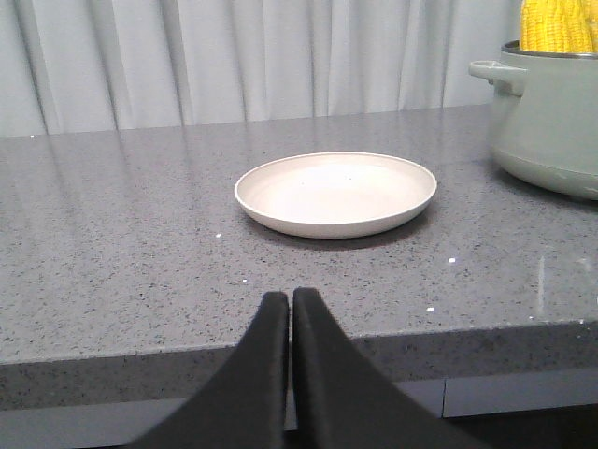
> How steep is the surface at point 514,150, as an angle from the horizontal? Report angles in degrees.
89
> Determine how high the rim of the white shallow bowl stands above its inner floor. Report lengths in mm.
22
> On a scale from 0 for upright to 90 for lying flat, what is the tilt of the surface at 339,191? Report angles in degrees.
88
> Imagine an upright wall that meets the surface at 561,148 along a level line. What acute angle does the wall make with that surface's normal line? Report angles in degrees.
87
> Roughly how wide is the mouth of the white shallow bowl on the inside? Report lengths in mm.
189
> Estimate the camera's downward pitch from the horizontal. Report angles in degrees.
26
